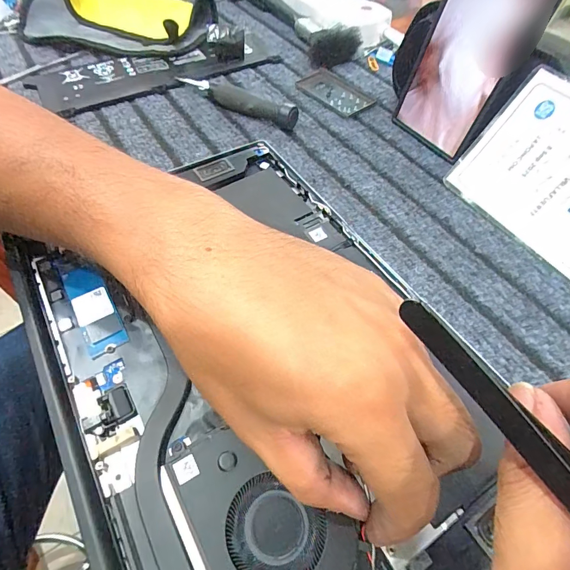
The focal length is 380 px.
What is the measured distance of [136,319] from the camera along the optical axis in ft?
0.737

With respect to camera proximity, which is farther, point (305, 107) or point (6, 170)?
point (305, 107)

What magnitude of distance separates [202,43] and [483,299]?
409 mm

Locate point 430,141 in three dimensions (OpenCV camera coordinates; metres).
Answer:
(0.130, -0.128, 0.337)

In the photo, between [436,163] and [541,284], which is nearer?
[541,284]

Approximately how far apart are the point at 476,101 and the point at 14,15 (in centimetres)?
57.1

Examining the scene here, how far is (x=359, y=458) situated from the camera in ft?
0.360

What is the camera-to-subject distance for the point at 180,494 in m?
0.172

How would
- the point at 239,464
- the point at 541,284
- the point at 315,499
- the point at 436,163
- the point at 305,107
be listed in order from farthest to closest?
1. the point at 305,107
2. the point at 436,163
3. the point at 541,284
4. the point at 239,464
5. the point at 315,499

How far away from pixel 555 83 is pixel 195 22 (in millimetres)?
382

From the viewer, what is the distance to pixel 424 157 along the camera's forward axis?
33.3cm

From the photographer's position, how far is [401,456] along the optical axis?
108mm

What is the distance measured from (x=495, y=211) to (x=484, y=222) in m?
0.013

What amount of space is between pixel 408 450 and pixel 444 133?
0.297 m

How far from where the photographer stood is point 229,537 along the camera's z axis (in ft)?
0.533

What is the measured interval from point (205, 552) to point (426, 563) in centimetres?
9.3

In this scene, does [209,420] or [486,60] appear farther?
[486,60]

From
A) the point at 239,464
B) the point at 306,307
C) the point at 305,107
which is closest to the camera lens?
the point at 306,307

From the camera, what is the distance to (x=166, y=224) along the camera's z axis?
0.133 metres

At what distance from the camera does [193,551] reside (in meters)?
0.159

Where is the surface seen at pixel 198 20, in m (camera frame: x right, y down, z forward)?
(-0.101, -0.307, 0.438)

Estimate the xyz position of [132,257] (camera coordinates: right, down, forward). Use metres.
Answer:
(-0.053, -0.010, 0.130)

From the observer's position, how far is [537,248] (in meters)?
0.269
